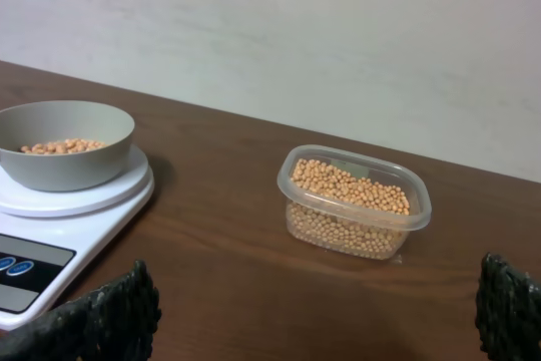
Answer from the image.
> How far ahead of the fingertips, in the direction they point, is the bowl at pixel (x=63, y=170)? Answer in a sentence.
In the gripper's forward direction, the gap from the tips to the bowl at pixel (x=63, y=170) measures 178mm.
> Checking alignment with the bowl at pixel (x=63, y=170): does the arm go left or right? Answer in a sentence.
The lateral correction needed for the bowl at pixel (x=63, y=170) is to the left.
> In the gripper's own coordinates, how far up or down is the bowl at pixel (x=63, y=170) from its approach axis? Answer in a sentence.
In the gripper's frame, the vertical correction needed to align with the bowl at pixel (x=63, y=170) is 36mm down.
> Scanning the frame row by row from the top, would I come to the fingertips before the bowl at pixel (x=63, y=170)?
No.
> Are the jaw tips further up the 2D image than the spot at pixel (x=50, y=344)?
Yes.
